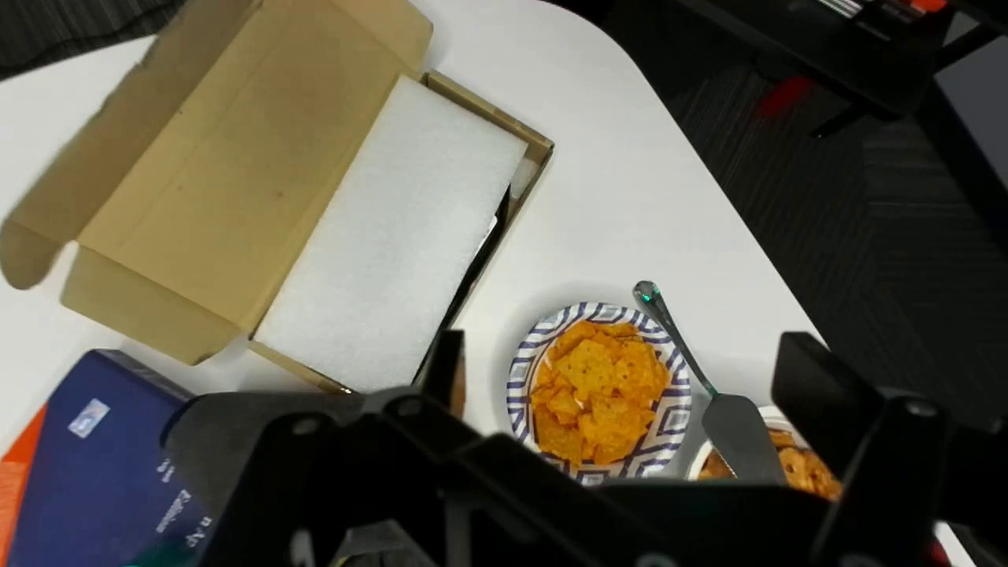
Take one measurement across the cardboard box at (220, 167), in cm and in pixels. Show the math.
Actual size: about 31.6 cm
Opposite edges: (10, 284), (423, 55)
Apparent size = sqrt((423 - 10)^2 + (284 - 55)^2) = 472 px
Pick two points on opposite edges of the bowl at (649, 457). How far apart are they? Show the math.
Actual size: about 14.7 cm
Opposite edges: (523, 340), (681, 442)
Apparent size = sqrt((681 - 523)^2 + (442 - 340)^2) = 188 px
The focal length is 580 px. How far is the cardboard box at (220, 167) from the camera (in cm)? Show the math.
Distance from the camera = focal length * actual size / apparent size = 580 * 31.6 / 472 = 38.8 cm
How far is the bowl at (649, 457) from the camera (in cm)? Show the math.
Distance from the camera = focal length * actual size / apparent size = 580 * 14.7 / 188 = 45.4 cm
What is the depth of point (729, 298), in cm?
51.0
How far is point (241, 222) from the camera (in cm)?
40.5
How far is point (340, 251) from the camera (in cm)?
42.9
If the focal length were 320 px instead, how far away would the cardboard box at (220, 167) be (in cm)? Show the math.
Distance from the camera = focal length * actual size / apparent size = 320 * 31.6 / 472 = 21.4 cm
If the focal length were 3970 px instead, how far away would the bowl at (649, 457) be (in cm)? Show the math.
Distance from the camera = focal length * actual size / apparent size = 3970 * 14.7 / 188 = 310.4 cm
